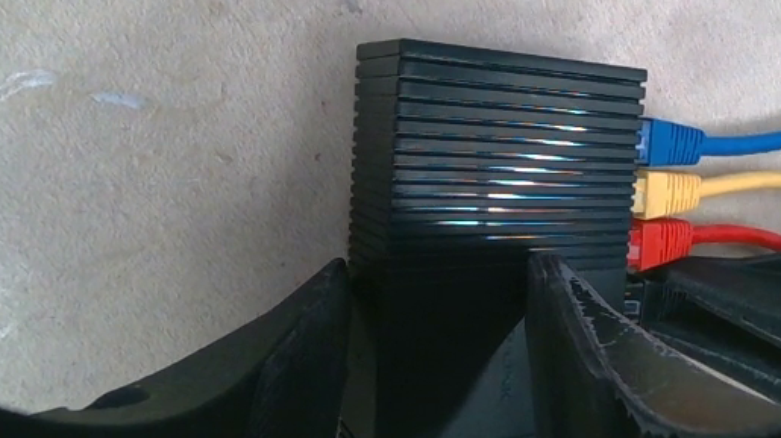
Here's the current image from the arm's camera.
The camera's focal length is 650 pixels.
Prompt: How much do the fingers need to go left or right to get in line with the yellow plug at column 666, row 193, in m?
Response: right by 0.06 m

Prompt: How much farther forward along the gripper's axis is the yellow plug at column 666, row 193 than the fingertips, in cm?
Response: 3 cm

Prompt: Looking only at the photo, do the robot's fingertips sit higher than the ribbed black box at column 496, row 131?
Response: no

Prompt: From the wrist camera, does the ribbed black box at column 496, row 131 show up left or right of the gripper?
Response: right

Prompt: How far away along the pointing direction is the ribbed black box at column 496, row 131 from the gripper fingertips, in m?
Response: 0.02 m

